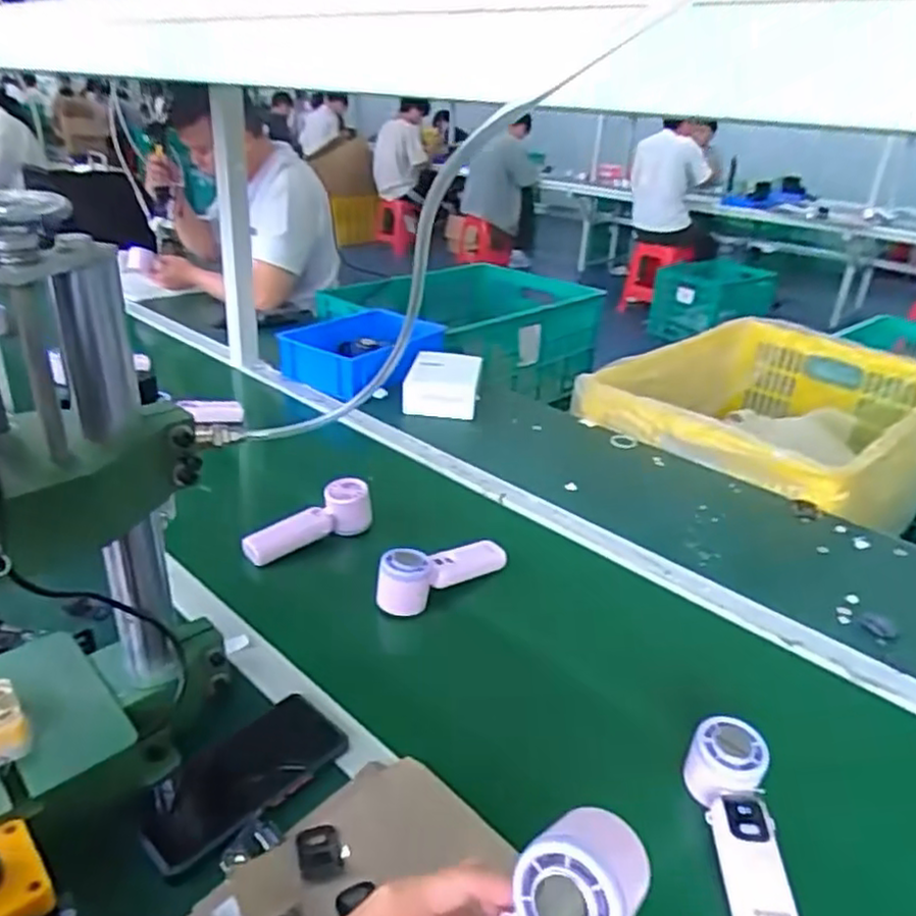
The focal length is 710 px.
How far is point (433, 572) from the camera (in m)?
0.776
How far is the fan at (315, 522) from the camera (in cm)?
87.5
